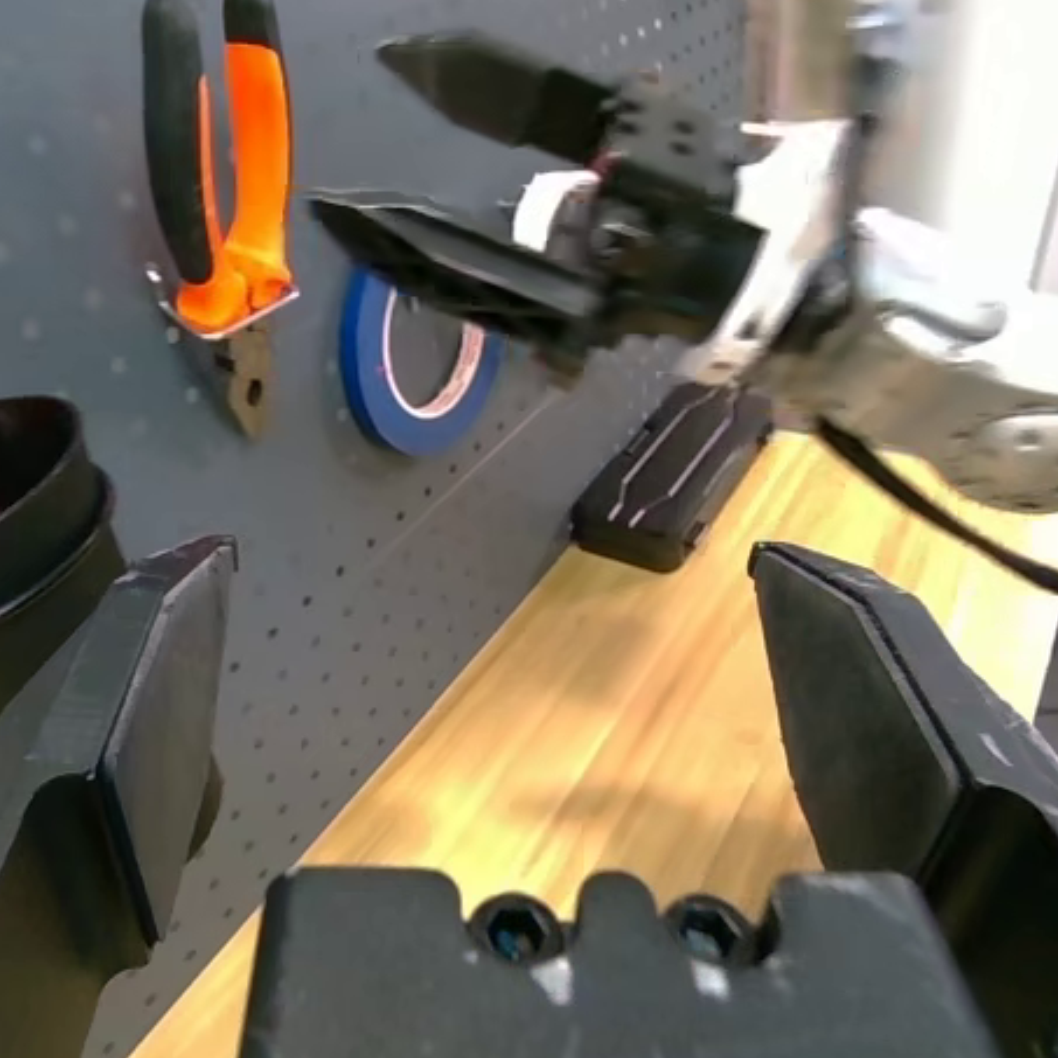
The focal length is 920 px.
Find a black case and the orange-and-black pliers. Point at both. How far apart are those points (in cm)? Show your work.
Black case: pixel (655, 498), depth ≈ 62.0 cm
Orange-and-black pliers: pixel (234, 281), depth ≈ 30.5 cm
Offset across the image ≈ 22.5 cm
Depth offset = 62.0 − 30.5 = 31.5 cm
Total distance = √(offset across the image² + depth offset²) = √(22.5² + 31.5²) = 38.7 cm
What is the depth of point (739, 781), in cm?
46.9
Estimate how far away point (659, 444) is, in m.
0.671
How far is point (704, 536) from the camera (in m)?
0.615
